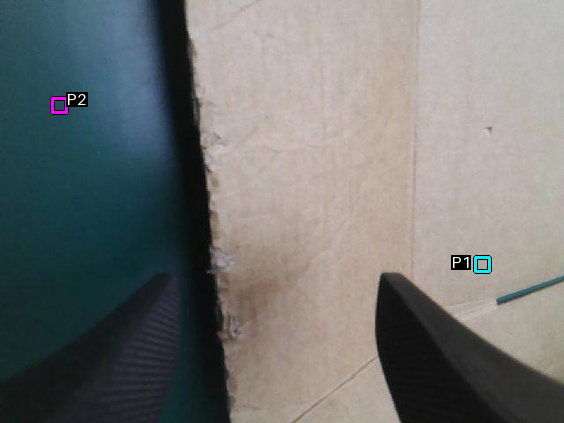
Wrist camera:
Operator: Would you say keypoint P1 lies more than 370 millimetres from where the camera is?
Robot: no
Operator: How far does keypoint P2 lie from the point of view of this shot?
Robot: 125 millimetres
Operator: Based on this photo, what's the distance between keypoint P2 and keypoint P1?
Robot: 201 millimetres
